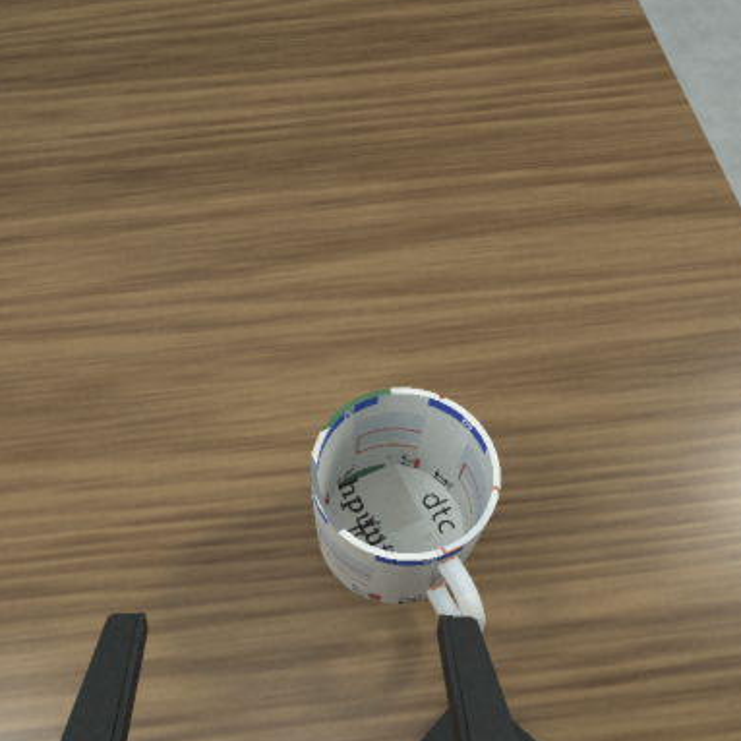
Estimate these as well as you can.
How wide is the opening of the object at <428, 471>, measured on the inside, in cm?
7.8 centimeters
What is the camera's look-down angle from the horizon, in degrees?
58°
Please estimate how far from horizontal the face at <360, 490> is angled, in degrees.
0°
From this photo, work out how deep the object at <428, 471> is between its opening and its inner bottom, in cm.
7.4 centimeters
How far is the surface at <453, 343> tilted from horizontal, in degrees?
0°
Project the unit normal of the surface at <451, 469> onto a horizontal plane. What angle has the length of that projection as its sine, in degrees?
88°
